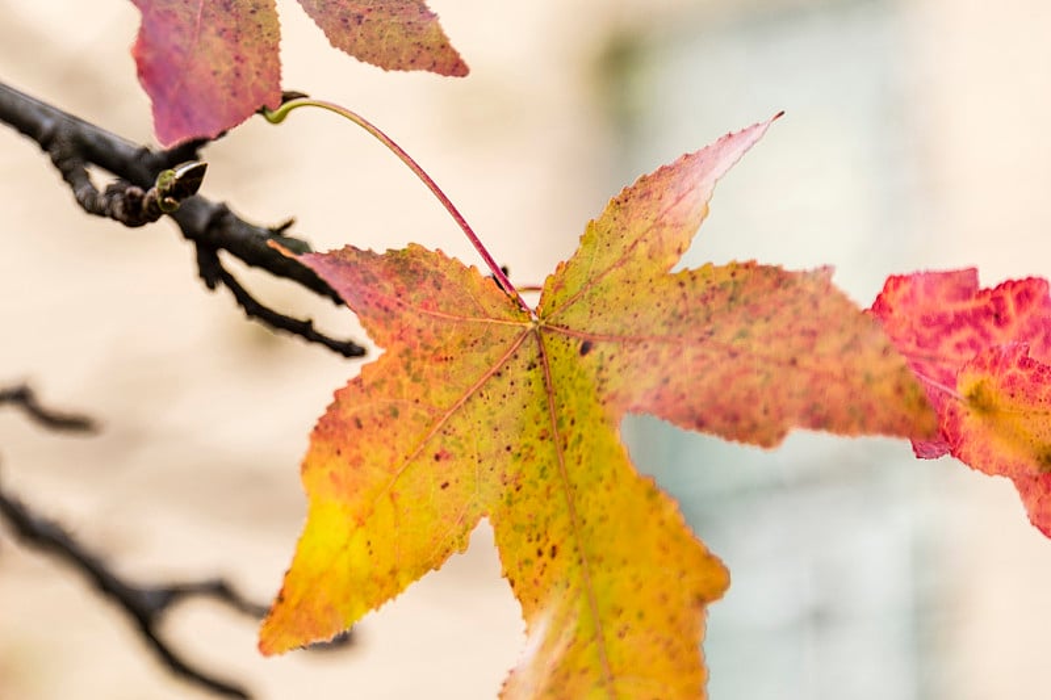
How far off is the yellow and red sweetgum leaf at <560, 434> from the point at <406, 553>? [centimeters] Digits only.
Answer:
3.4
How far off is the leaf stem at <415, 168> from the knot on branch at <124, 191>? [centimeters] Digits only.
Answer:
5.1
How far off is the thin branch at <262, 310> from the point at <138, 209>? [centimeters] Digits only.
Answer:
3.4
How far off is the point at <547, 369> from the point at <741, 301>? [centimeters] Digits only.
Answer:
4.2
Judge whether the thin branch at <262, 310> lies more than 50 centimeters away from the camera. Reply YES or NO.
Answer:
NO.
